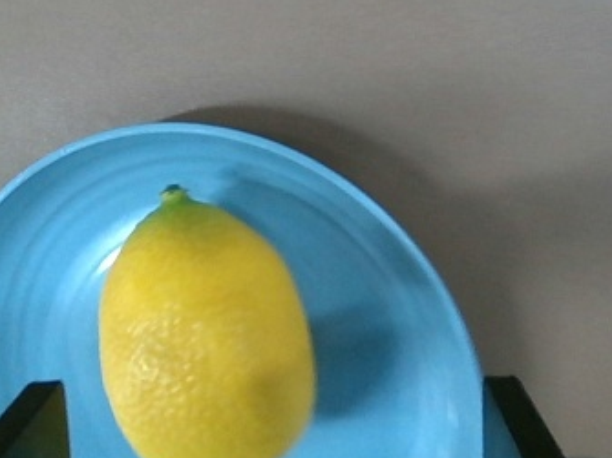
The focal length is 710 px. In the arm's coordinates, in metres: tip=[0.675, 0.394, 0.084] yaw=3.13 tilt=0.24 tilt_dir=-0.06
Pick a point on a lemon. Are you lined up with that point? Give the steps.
Lemon: at (207, 342)
Spot straight below the gripper: (340, 288)
Error right in the picture ≈ -0.025 m
Error up in the picture ≈ 0.001 m
Picture right, in the arm's axes = (cos(yaw), sin(yaw)) = (cos(3.13), sin(3.13)) = (-1.000, 0.012)
Picture up, in the arm's axes = (-sin(yaw), cos(yaw)) = (-0.012, -1.000)
Move = error right · picture right + error up · picture up = -0.025 · (-1.000, 0.012) + 0.001 · (-0.012, -1.000) = (0.025, -0.001) m
Goal = tip + move = (0.675, 0.394) + (0.025, -0.001) = (0.700, 0.393) m
Length of the move = √(0.025² + (-0.001)²) = 0.025 m
Lined up (within 0.02 m)? 0.025 ≥ 0.02, so no
